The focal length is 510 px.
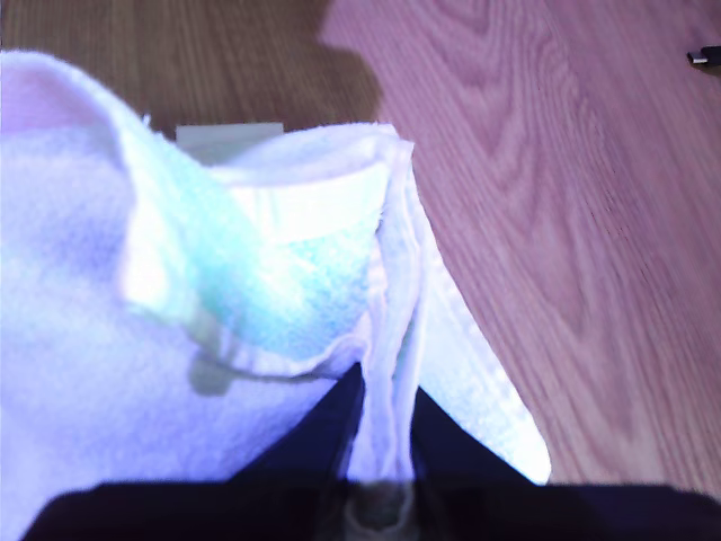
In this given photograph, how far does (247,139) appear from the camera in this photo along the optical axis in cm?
14.9

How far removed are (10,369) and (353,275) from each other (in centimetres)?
7.8

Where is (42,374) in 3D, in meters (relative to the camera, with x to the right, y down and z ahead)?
(-0.067, 0.021, 0.106)

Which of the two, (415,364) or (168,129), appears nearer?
(415,364)

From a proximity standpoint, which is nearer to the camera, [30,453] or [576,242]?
[30,453]

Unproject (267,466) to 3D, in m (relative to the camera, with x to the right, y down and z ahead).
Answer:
(-0.016, 0.031, 0.083)

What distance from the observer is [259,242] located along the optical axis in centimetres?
12.6

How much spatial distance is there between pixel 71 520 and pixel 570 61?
24.7 centimetres

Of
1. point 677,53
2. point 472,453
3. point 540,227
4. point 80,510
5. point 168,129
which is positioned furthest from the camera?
point 677,53

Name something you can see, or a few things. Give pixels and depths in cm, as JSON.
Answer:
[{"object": "tea towel", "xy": [114, 339], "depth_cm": 11.0}]

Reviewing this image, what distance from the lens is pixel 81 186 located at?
0.120m

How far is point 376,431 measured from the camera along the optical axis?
111mm

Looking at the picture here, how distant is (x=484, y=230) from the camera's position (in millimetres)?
180

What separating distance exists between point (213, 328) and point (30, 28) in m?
0.109

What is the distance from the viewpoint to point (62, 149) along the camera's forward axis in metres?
0.120

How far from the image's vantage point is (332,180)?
138 mm

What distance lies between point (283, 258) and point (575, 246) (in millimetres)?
118

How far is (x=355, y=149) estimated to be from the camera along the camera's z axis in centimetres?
15.1
